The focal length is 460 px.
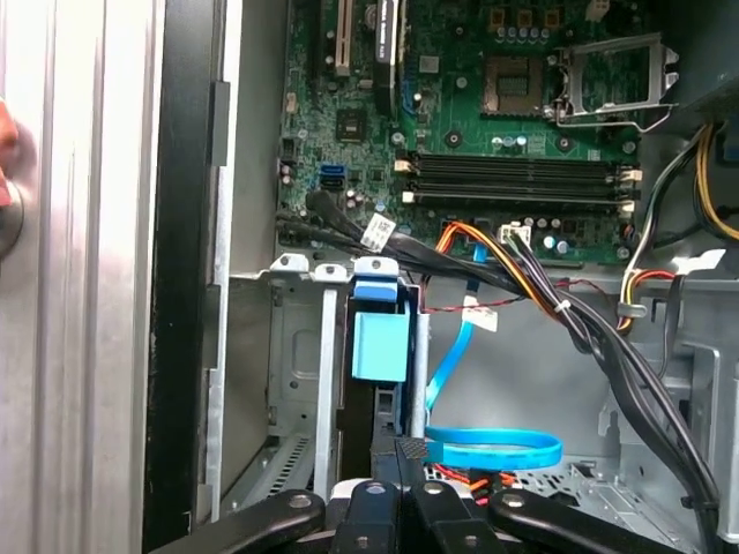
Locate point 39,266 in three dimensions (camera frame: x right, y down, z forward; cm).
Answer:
(-25.4, -1.3, 35.3)

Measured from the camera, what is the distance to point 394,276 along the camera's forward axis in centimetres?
17.8

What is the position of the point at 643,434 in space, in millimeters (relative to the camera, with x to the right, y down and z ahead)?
(128, 70, 209)

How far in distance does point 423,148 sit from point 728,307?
19.7 cm

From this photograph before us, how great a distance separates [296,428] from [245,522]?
24.9 cm

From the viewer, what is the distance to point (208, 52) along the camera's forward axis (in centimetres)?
16.5

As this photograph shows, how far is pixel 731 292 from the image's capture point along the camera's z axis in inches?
8.43

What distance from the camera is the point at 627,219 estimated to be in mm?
308

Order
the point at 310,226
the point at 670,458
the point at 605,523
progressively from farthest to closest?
the point at 310,226, the point at 670,458, the point at 605,523

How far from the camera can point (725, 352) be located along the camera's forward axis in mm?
219

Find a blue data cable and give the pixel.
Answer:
[491,444]

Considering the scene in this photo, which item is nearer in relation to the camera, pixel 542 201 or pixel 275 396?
pixel 542 201

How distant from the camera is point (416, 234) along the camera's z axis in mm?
316

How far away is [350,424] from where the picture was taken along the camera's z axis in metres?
0.184

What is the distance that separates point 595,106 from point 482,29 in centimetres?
9.3

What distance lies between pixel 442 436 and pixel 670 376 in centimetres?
19.8

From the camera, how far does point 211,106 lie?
16.7cm

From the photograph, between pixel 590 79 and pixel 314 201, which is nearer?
pixel 314 201
